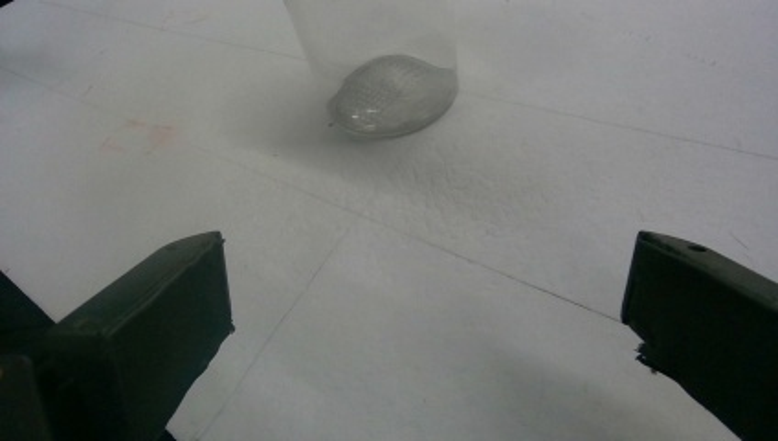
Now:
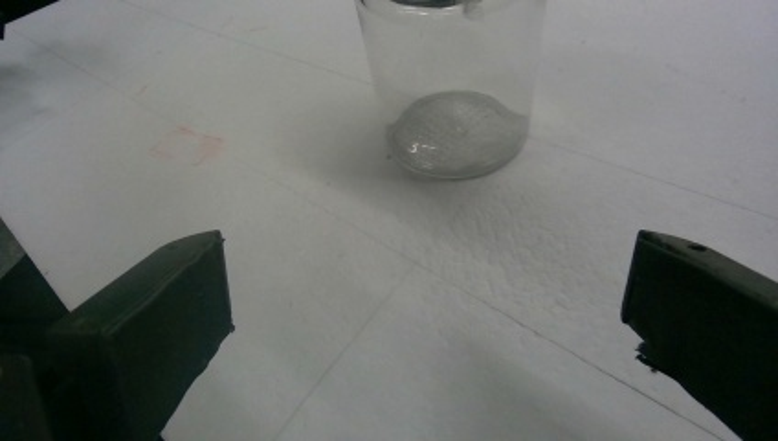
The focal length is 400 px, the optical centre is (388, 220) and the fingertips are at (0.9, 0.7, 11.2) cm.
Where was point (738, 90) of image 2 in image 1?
[644, 30]
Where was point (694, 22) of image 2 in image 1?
out of view
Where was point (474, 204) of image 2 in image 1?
[411, 157]
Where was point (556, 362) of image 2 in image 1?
[488, 282]
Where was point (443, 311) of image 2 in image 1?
[385, 253]
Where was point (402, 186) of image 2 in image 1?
[344, 149]
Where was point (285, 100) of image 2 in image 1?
[229, 83]
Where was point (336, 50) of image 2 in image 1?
[275, 32]
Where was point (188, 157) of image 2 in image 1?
[139, 147]
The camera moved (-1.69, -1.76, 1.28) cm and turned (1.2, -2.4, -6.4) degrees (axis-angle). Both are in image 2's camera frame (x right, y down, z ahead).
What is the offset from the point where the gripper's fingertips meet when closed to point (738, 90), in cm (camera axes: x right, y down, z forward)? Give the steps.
Same point in image 1: (644, 30)
Lens distortion: small
Without the rotation = (644, 30) rotated by (-1.2, 2.4, 6.4) degrees = (686, 66)
Shift in x = 686 - 738 = -52 px
Pixels from centre = 686 - 388 = 298 px
Depth = (focal length * move right - pixels from centre * move ahead) / shift = (400 * (-1.69) - 298 * 1.28) / (-52) = (-676 - 381.44) / (-52) = -1057.44 / (-52) = 20.3 cm
Right of the camera: about 17.9 cm
Down from the camera: about -6.6 cm
From the fingertips = (right, down, depth) - fingertips = (17.9, -6.6, 20.3) - (0.9, 0.7, 11.2) = (17.0, -7.3, 9.1) cm
Would the fingertips close on that exact spot? no
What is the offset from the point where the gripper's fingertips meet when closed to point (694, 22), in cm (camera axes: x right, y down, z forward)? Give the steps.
Same point in image 1: out of view, so can't triangulate
Depth by eye: about 24.3 cm
Right of the camera: about 18.8 cm
Down from the camera: about -12.1 cm
From the fingertips = (right, down, depth) - fingertips = (18.8, -12.1, 24.3) - (0.9, 0.7, 11.2) = (17.9, -12.8, 13.1) cm
Would the fingertips close on that exact spot? no
